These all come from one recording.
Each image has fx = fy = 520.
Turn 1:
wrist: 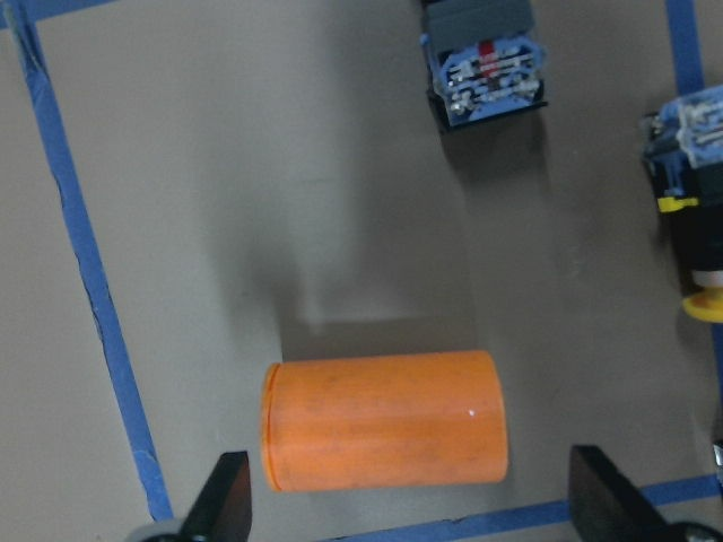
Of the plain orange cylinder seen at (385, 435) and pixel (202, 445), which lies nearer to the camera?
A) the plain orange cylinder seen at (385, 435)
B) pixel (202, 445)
A) the plain orange cylinder seen at (385, 435)

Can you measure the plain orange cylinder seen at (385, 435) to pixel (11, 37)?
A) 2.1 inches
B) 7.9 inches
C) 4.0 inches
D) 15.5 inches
B) 7.9 inches

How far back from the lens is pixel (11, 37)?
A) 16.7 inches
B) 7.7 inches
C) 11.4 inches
B) 7.7 inches

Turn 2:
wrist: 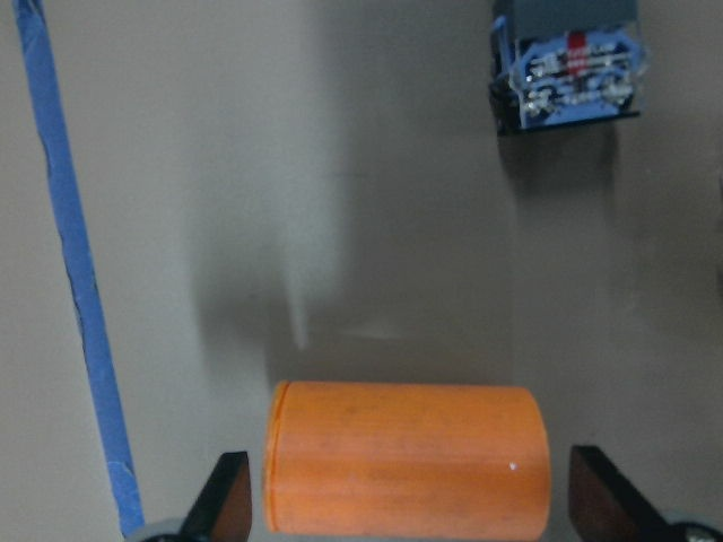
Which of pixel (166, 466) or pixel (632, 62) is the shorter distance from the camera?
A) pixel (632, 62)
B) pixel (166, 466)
A) pixel (632, 62)

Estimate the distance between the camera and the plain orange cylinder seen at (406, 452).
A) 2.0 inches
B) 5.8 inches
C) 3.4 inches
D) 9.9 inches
B) 5.8 inches

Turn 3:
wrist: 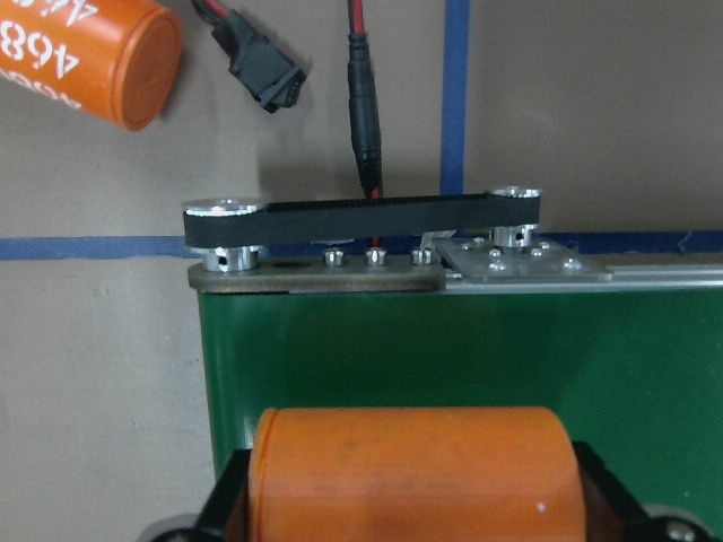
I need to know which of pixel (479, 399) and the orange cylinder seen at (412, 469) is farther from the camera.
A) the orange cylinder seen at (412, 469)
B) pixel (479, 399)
B) pixel (479, 399)

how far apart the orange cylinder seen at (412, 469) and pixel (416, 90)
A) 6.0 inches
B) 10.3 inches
A) 6.0 inches

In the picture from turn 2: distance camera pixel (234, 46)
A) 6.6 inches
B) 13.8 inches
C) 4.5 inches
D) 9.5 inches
A) 6.6 inches

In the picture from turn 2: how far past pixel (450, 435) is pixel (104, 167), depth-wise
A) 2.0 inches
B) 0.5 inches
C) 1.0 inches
C) 1.0 inches

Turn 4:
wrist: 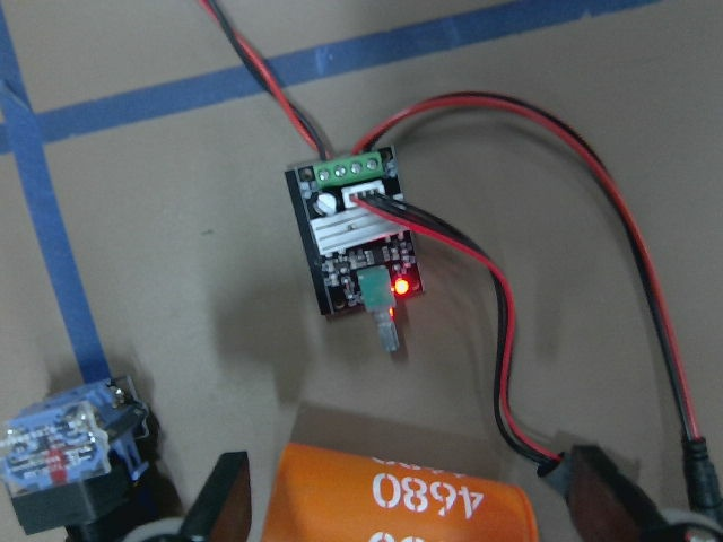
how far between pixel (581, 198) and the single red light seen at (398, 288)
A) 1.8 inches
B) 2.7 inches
B) 2.7 inches

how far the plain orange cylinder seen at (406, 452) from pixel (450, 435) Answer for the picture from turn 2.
0.5 inches

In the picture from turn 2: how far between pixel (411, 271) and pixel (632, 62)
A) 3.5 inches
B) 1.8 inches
A) 3.5 inches

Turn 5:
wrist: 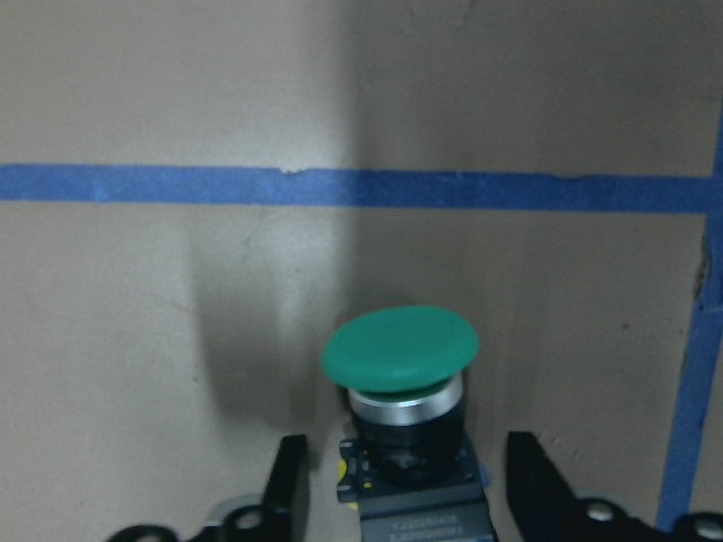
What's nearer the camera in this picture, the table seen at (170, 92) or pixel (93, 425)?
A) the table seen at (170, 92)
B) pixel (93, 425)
A) the table seen at (170, 92)

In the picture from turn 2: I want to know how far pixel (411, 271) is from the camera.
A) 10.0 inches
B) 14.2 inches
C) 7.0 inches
C) 7.0 inches

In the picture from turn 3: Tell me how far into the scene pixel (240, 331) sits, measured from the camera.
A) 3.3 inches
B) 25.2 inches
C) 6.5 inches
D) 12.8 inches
C) 6.5 inches

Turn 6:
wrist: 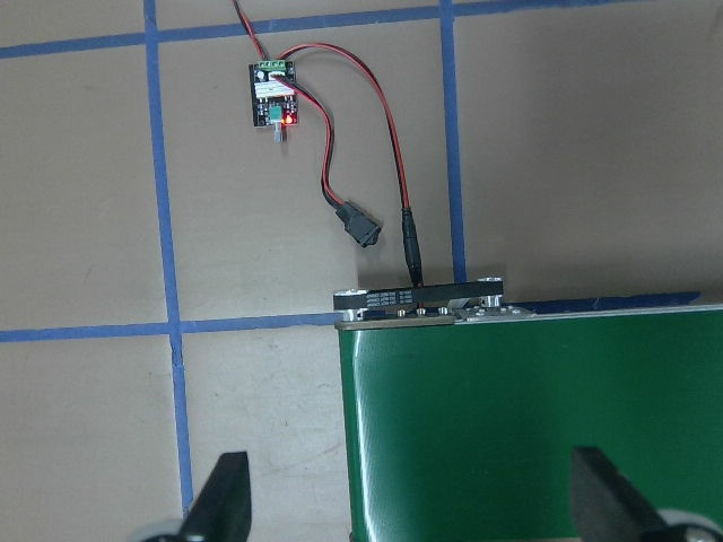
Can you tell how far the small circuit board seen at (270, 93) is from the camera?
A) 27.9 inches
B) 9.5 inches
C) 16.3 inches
C) 16.3 inches

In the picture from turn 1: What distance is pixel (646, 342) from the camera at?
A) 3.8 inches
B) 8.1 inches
B) 8.1 inches

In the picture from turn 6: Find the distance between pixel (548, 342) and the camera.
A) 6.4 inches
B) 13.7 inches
B) 13.7 inches

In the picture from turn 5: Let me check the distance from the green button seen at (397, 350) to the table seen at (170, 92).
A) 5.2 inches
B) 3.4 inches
B) 3.4 inches

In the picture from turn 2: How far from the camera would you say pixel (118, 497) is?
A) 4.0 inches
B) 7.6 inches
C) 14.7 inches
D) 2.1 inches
B) 7.6 inches

